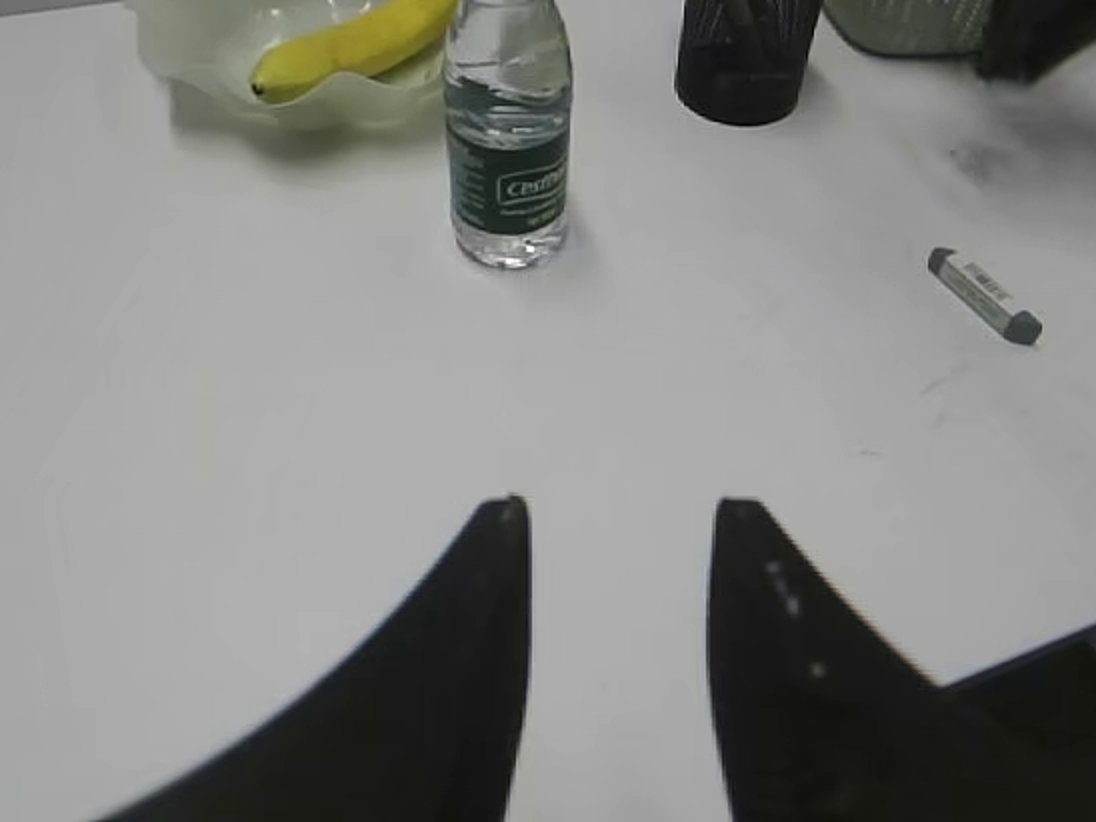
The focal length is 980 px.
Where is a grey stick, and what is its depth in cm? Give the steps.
Pixel: (983, 295)
Opposite edges: (933, 250), (1035, 342)
Apparent span = sqrt((1035 - 933)**2 + (342 - 250)**2) = 137 px
True span ~ 6.7 cm
Distance = focal length * true span / apparent span = 980 * 6.7 / 137 = 47.9 cm
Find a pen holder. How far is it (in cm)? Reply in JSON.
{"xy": [753, 31], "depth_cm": 54.6}
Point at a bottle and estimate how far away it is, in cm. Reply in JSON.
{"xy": [509, 103], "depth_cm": 42.6}
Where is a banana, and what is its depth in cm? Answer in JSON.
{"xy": [361, 41], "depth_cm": 56.1}
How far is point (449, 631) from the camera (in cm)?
8.6
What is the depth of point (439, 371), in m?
0.452
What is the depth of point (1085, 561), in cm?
40.7
